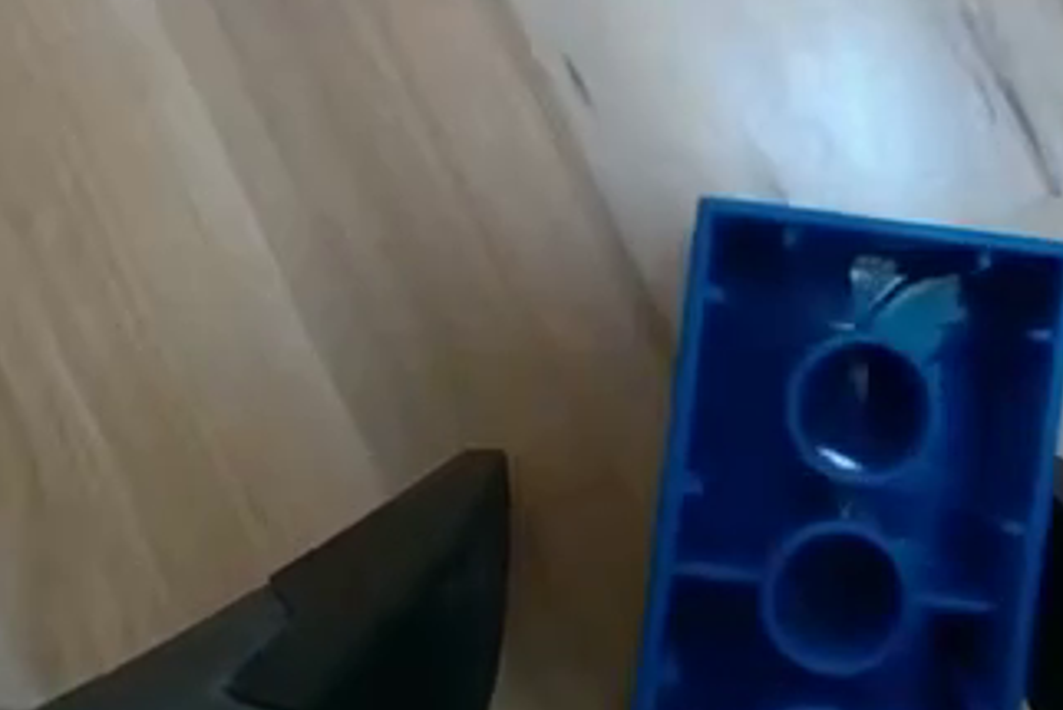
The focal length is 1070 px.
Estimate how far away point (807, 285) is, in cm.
8.6
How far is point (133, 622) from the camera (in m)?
0.109
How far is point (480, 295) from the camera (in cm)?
10.7
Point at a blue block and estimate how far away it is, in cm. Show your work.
Location: (876, 331)
Opposite edges: (655, 549), (1035, 598)
Span in pixels = sqrt((1035 - 655)**2 + (598 - 549)**2) = 383 px
True span ~ 2.9 cm
Distance = focal length * true span / span in pixels = 1070 * 2.9 / 383 = 8.1 cm
